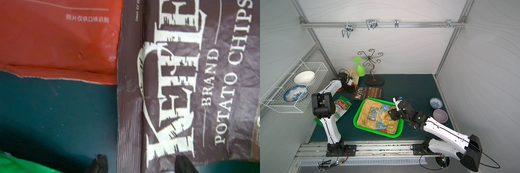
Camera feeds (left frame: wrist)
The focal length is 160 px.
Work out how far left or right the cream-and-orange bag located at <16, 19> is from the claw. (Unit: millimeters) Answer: left by 90 millimeters
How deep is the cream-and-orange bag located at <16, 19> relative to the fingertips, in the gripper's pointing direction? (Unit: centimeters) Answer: 5.6 centimeters
